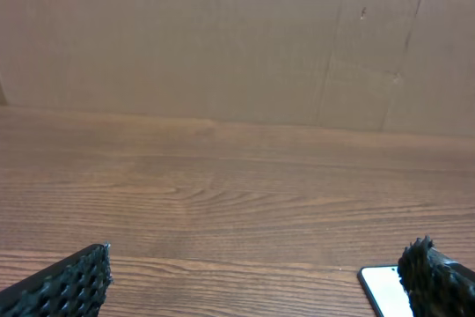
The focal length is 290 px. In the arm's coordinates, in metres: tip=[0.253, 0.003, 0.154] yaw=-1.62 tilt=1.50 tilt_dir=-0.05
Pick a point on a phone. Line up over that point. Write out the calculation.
Phone: pixel (379, 277)
Spot straight below the gripper: below the picture
Offset right in the picture ≈ 0.147 m
Offset up in the picture ≈ 0.123 m
Picture right, in the arm's axes = (cos(yaw), sin(yaw)) = (cos(-1.62), sin(-1.62)) = (-0.049, -0.999)
Picture up, in the arm's axes = (-sin(yaw), cos(yaw)) = (0.999, -0.049)
Move = offset right × picture right + offset up × picture up = 0.147 × (-0.049, -0.999) + 0.123 × (0.999, -0.049) = (0.116, -0.153) m
Goal = tip + move = (0.253, 0.003) + (0.116, -0.153) = (0.369, -0.150) m
Distance to move = √(0.116² + (-0.153)²) = 0.192 m
Lined up before the move (within 0.02 m)? 0.192 ≥ 0.02, so no
